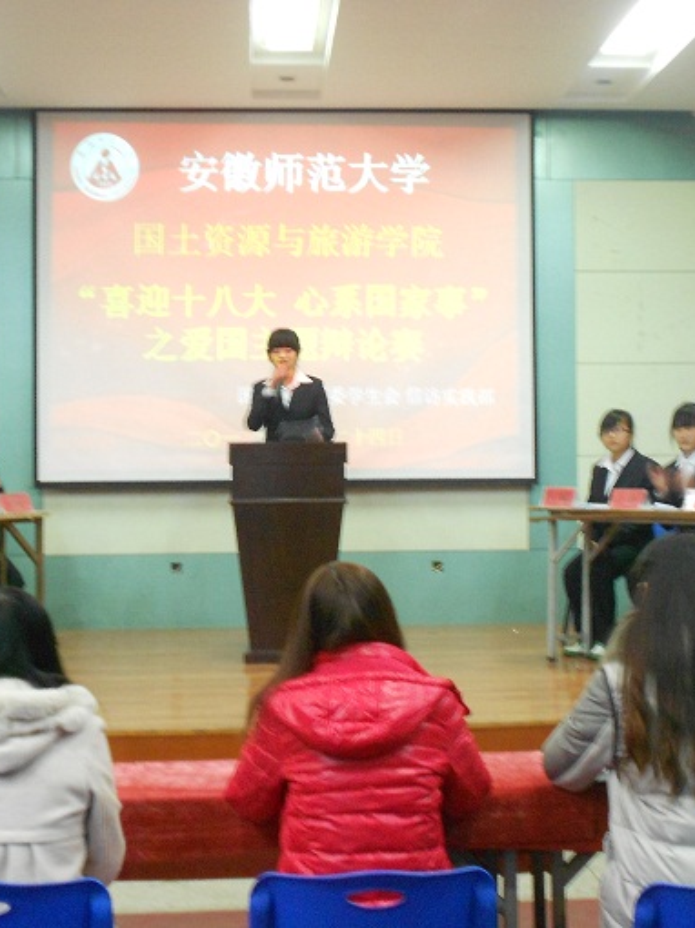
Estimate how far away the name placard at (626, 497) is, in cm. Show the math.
Opposite edges: (609, 498), (648, 498)
Real span ~ 19.1 cm
Apparent span = 648 - 609 = 39 px
Focal length ~ 1530 px
Distance from the camera = focal length * real span / apparent span = 1530 * 19.1 / 39 = 749.3 cm
